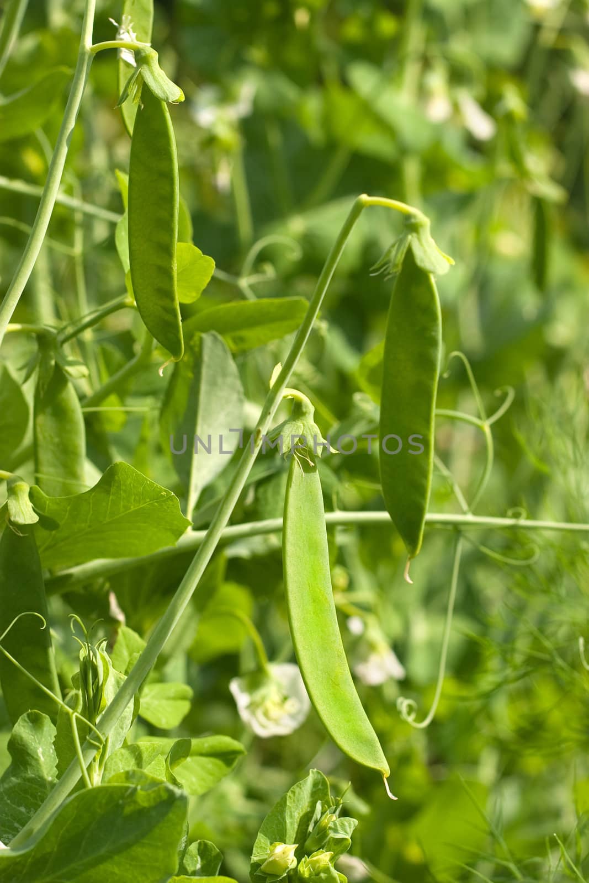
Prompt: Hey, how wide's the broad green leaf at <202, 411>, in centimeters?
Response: 2.1 cm

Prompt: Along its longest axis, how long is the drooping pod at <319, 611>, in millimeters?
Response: 74 mm

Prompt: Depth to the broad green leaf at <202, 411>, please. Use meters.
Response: 0.331 m

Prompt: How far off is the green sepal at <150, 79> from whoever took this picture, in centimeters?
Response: 25.7 cm

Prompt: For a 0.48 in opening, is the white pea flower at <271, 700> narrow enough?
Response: no

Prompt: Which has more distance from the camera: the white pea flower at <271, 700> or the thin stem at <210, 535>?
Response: the white pea flower

